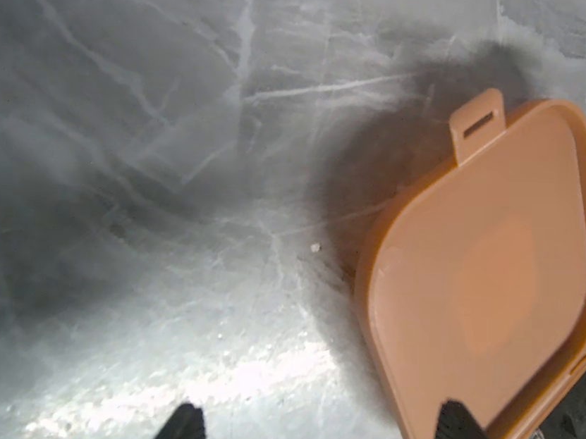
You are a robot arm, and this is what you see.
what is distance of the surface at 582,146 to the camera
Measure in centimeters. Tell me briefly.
About 16.1 centimetres from the camera.
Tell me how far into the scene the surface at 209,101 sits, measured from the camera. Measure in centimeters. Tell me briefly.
Depth: 12.3 centimetres.
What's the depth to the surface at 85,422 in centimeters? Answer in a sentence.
It's about 12.9 centimetres away.
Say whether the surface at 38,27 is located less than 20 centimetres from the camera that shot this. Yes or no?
yes
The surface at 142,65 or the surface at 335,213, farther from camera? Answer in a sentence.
I'd go with the surface at 335,213.
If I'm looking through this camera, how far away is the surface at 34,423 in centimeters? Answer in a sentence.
The camera is 12.4 centimetres from the surface at 34,423.
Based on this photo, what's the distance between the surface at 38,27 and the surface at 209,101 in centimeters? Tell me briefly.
About 4.0 centimetres, straight-line.
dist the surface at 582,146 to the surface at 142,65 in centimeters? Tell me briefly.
14.9 centimetres or so.
